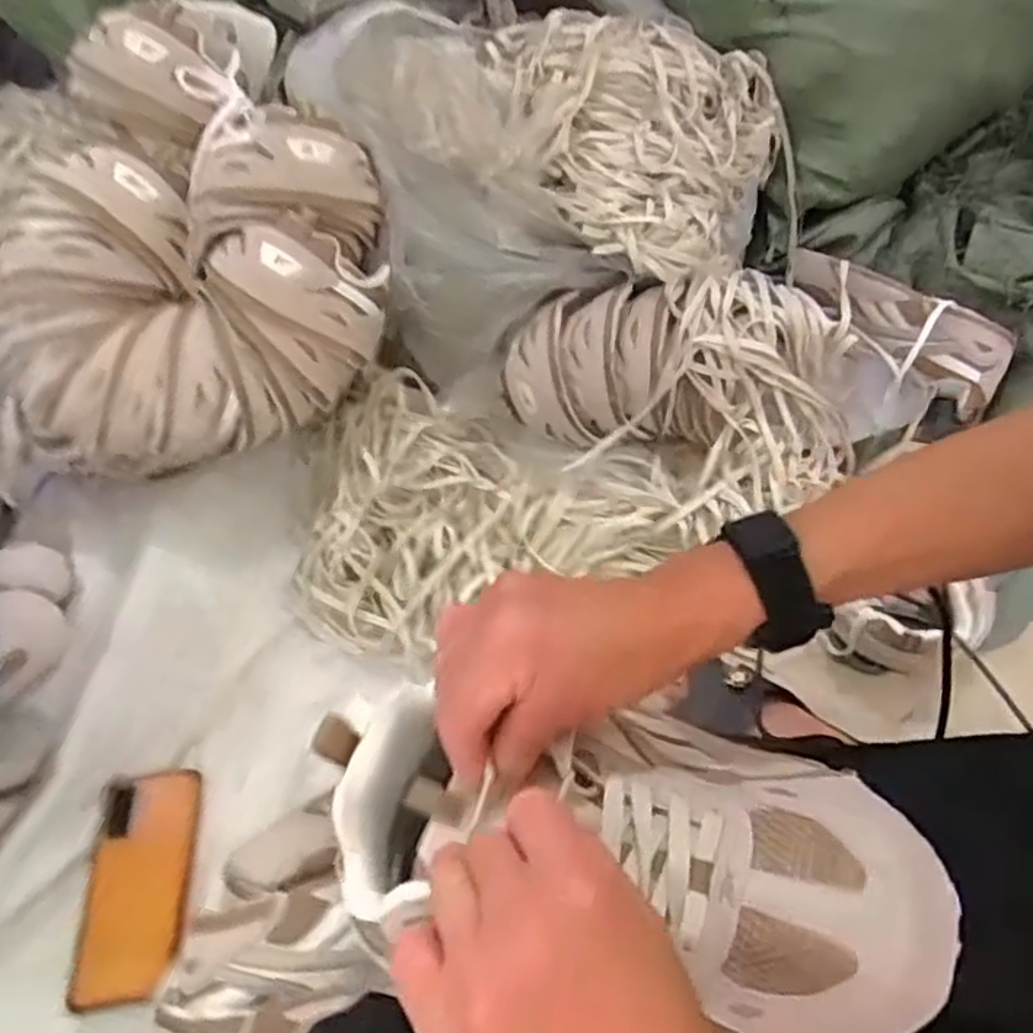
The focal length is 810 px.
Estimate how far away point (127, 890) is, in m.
0.66
